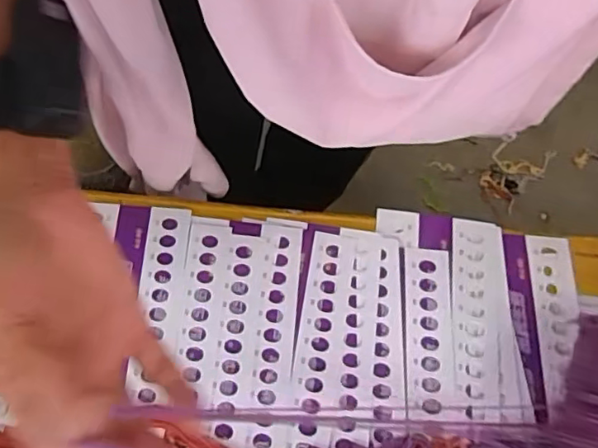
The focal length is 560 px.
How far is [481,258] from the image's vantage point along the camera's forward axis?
0.430 meters

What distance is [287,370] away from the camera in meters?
0.390

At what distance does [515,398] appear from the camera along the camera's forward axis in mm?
401

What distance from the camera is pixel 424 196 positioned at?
3.837 feet

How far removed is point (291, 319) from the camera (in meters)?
0.401

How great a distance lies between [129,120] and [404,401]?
25.4 cm

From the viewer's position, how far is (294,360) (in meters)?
0.393

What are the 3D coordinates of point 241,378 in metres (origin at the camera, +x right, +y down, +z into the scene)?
(-0.041, 0.102, 0.384)

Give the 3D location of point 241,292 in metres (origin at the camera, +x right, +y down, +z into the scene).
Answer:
(-0.043, 0.048, 0.403)

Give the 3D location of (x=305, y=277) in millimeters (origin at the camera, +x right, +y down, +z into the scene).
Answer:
(2, 37, 413)

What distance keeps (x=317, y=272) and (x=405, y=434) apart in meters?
0.117

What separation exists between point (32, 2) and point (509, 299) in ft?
1.185

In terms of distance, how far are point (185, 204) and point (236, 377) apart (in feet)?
0.428

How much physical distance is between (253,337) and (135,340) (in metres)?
0.122

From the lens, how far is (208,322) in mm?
393

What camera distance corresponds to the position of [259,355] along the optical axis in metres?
0.391

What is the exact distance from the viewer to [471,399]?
15.72 inches

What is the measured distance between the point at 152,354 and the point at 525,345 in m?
0.262
